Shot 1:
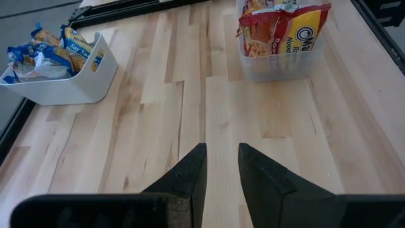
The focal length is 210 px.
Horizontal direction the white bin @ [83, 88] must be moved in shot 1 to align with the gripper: right.
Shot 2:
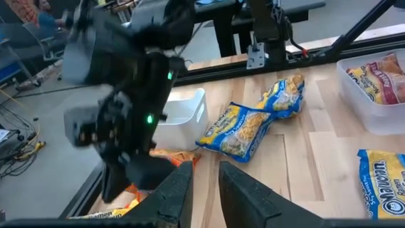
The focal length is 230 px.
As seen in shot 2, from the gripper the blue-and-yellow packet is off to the right.
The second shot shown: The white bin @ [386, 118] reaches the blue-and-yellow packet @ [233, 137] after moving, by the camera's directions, 22.6 cm to the left, 3.3 cm down and 8.2 cm forward.
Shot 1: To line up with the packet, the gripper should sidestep left.
